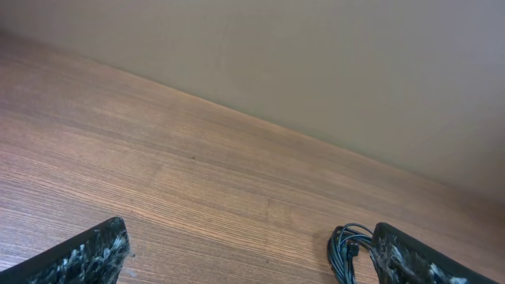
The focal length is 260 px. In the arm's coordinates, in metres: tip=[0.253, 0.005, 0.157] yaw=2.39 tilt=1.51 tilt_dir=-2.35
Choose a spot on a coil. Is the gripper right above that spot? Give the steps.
Coil: pixel (346, 252)
Going straight down, the gripper lands: below the picture
Error right in the picture ≈ 0.183 m
Error up in the picture ≈ 0.149 m
Picture right, in the arm's axes = (cos(yaw), sin(yaw)) = (cos(2.39), sin(2.39)) = (-0.731, 0.683)
Picture up, in the arm's axes = (-sin(yaw), cos(yaw)) = (-0.683, -0.731)
Move = error right × picture right + error up × picture up = 0.183 × (-0.731, 0.683) + 0.149 × (-0.683, -0.731) = (-0.236, 0.016) m
Goal = tip + move = (0.253, 0.005) + (-0.236, 0.016) = (0.017, 0.021) m
Length of the move = √((-0.236)² + 0.016²) = 0.237 m
Lined up (within 0.02 m)? 0.237 ≥ 0.02, so no
